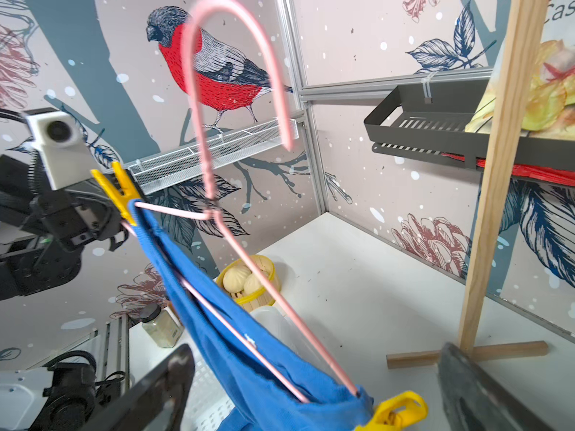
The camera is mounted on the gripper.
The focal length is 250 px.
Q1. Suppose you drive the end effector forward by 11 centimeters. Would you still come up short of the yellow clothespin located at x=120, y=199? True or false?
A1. true

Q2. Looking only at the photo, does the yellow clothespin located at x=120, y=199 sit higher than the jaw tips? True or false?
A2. True.

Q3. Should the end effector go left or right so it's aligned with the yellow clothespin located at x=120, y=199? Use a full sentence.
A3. To bring the tool in line with the yellow clothespin located at x=120, y=199, nudge it left.

